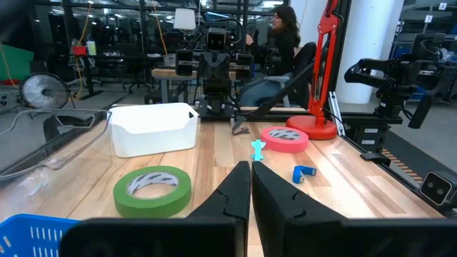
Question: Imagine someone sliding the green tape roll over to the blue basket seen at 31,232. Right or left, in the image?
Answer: Left.

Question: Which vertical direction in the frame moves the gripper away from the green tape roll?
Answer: Up.

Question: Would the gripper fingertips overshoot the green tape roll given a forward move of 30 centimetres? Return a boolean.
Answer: True

